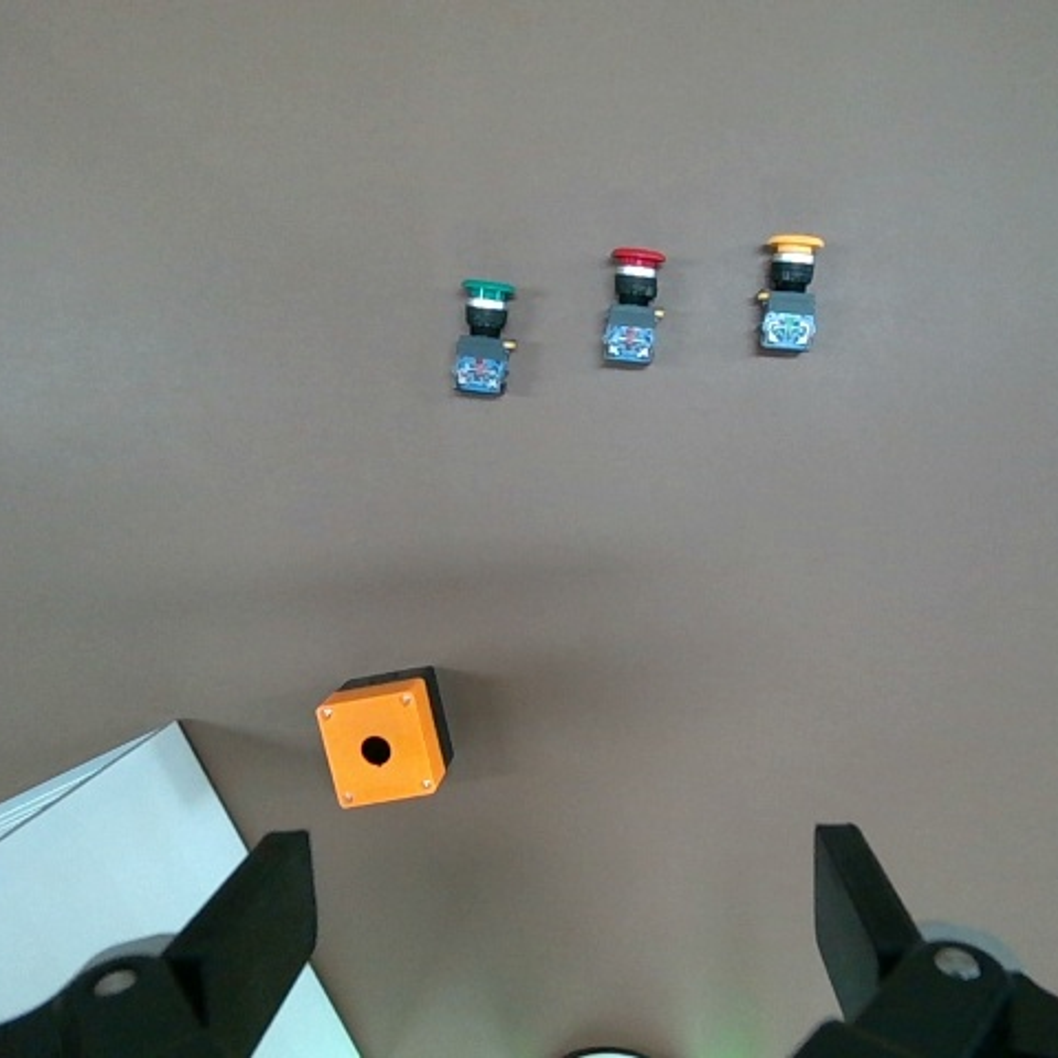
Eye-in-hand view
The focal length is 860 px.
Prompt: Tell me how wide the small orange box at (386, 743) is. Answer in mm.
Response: 87

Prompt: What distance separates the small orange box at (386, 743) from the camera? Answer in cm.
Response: 61.5

